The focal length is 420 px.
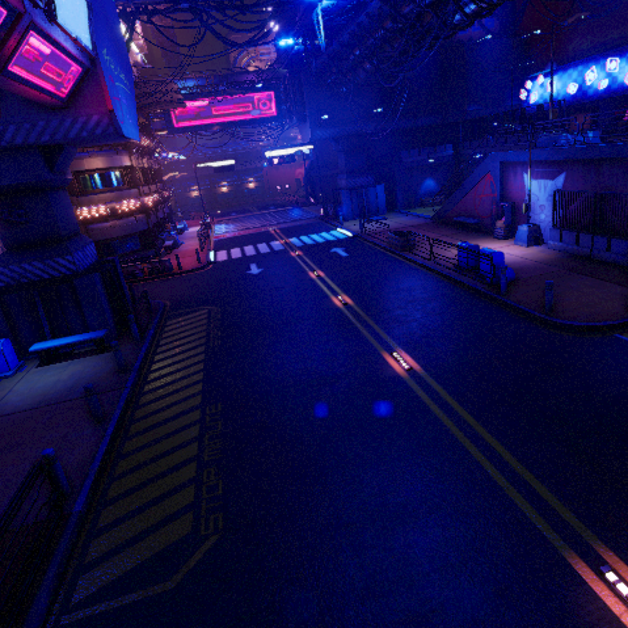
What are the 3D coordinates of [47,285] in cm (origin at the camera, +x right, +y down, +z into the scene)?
(-987, -112, 1612)

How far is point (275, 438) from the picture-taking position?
976 cm

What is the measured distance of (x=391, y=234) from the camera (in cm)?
2535

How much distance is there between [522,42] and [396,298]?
105 feet

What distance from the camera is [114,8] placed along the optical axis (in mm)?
18453

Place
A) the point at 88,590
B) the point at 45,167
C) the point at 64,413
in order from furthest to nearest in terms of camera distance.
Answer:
the point at 45,167 > the point at 64,413 > the point at 88,590

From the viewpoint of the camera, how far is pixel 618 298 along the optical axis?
44.0 ft

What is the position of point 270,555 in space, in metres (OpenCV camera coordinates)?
(-0.67, 3.85, 6.95)

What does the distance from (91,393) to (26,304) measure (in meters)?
7.24

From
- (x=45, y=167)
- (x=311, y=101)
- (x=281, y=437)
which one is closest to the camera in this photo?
(x=281, y=437)

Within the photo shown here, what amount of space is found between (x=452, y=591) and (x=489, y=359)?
22.4 ft

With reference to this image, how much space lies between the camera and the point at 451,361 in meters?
11.7

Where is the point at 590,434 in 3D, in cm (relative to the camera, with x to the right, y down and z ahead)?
(552, 238, 819)

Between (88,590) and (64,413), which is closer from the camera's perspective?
(88,590)

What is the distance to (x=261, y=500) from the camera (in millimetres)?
8089

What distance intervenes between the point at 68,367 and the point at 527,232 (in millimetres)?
20971

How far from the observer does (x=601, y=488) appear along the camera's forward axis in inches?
276

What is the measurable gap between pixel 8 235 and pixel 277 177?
64.4 meters

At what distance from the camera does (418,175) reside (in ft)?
123

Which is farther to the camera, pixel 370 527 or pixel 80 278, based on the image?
pixel 80 278

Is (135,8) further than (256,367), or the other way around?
(135,8)

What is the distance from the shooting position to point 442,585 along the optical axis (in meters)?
6.00

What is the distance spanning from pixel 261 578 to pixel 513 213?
72.3 feet
